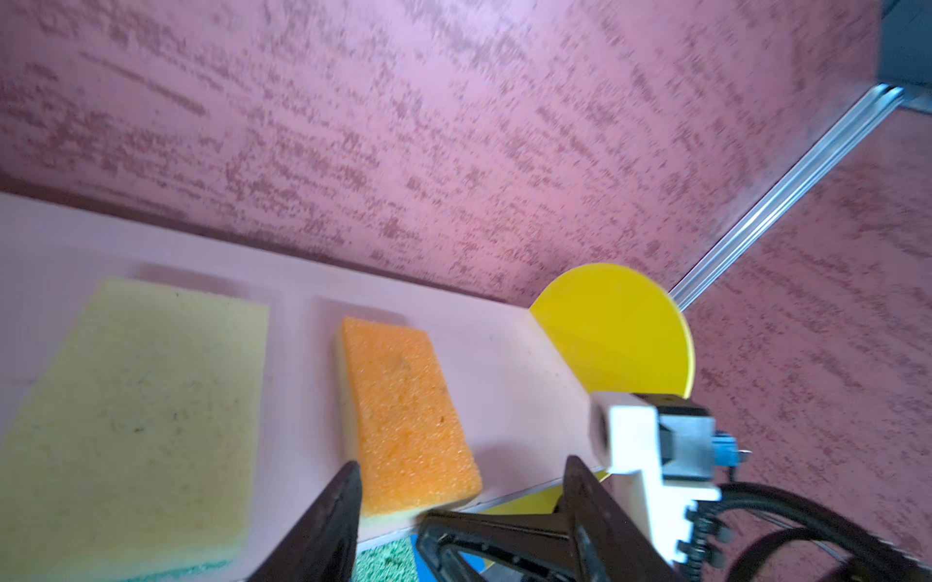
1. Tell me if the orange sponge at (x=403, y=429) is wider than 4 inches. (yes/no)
No.
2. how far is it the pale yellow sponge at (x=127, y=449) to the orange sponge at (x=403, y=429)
4.3 inches.
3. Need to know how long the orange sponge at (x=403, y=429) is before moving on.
4.4 inches.
